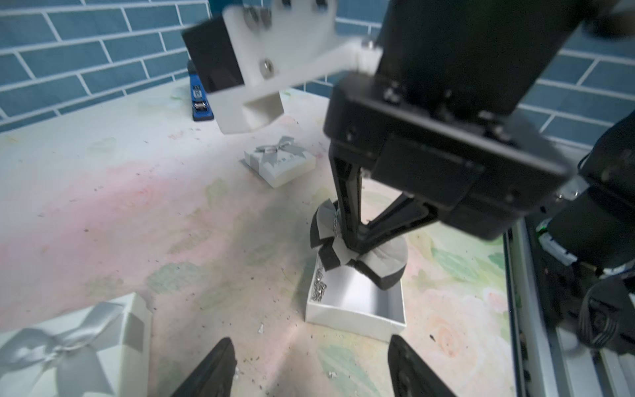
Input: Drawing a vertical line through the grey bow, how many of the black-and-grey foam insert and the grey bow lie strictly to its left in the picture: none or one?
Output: none
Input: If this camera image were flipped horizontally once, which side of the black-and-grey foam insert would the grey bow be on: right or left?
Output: right
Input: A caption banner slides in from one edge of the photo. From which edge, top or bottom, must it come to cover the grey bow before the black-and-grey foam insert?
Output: top
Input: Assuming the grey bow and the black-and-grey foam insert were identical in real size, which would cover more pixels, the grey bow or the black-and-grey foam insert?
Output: the black-and-grey foam insert
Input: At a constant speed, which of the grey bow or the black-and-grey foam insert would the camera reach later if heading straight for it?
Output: the grey bow
